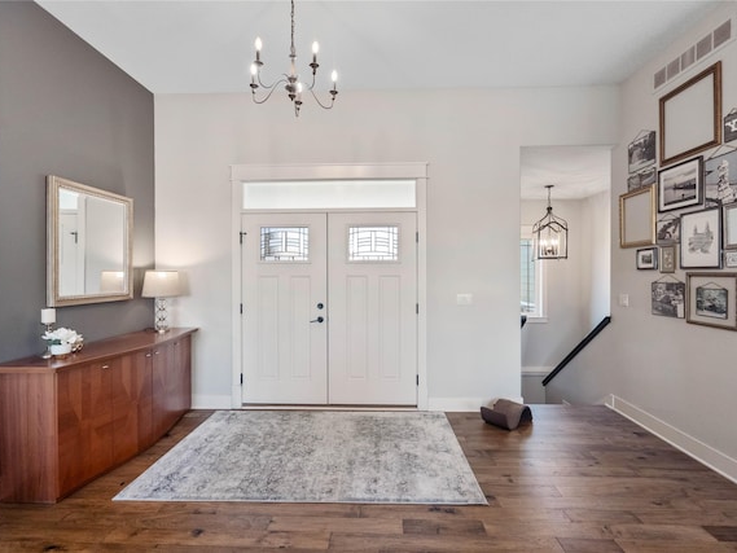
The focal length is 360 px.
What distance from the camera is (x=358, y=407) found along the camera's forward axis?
3.69 meters

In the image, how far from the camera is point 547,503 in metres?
2.17

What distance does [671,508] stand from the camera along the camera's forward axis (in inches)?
83.2

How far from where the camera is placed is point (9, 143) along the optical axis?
2350mm

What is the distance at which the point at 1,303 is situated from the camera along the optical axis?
7.49ft

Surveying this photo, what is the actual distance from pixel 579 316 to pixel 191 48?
6.69 metres

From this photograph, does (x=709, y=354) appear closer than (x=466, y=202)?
Yes

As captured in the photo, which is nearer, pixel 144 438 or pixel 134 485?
pixel 134 485

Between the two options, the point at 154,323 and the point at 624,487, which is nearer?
the point at 624,487

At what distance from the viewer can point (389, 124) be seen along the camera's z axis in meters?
3.66

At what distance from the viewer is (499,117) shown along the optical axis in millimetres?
3608

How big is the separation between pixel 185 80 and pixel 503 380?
435cm

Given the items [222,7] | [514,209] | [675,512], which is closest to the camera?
[675,512]

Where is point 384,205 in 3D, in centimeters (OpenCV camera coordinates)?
(17, -74, 371)

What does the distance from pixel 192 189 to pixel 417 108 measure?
8.19 feet

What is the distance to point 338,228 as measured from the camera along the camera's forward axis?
3658mm

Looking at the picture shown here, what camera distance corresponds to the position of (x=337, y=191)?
3739 mm

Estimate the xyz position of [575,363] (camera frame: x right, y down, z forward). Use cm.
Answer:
(260, 109, 440)

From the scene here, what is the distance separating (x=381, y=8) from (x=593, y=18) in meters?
1.59

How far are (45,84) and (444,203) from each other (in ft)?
11.0

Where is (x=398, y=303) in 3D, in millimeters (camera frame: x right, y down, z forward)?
(311, 280, 3659)

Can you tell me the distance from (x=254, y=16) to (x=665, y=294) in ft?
13.0

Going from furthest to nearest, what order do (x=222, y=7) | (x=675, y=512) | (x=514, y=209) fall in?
(x=514, y=209) → (x=222, y=7) → (x=675, y=512)
